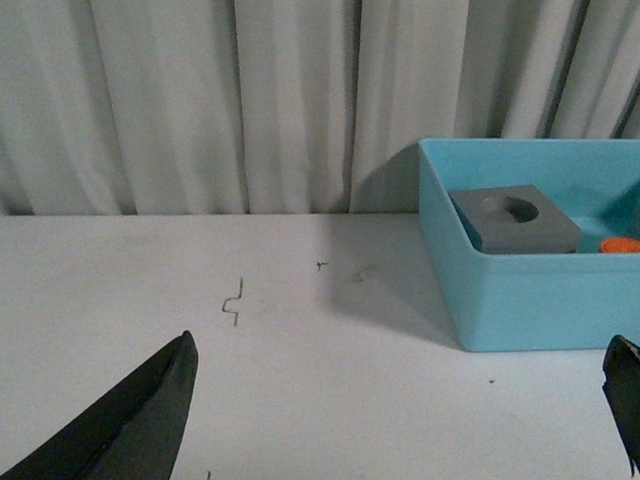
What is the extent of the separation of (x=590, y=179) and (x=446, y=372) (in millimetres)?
332

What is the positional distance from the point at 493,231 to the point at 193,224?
13.60 inches

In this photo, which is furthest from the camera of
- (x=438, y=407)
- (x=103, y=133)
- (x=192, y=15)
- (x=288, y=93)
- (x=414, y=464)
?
(x=103, y=133)

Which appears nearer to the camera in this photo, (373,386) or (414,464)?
(414,464)

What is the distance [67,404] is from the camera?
1.252 ft

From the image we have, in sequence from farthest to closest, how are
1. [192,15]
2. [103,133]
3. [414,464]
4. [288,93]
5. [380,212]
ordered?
[380,212] > [103,133] > [288,93] > [192,15] > [414,464]

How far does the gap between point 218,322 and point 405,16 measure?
333mm

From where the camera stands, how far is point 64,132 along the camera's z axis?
0.539 metres

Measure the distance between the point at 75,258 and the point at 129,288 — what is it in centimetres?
8.7

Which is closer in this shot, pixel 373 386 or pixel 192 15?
pixel 373 386

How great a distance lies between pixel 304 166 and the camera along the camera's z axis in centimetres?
57.4

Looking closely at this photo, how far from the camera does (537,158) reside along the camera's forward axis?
0.558 m

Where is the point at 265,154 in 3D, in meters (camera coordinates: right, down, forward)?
(-0.060, -0.095, 0.562)

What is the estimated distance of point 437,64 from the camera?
0.500m

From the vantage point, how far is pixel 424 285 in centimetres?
49.7

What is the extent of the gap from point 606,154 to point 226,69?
1.423 feet

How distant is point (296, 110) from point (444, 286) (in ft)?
0.781

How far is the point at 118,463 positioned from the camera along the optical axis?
7.4cm

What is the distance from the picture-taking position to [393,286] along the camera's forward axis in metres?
0.495

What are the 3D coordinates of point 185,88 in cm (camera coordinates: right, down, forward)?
(-13.7, -15.5, 51.6)

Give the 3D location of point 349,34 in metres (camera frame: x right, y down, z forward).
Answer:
(0.029, -0.203, 0.491)

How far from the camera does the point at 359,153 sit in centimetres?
56.0

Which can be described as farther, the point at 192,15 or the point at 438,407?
the point at 192,15
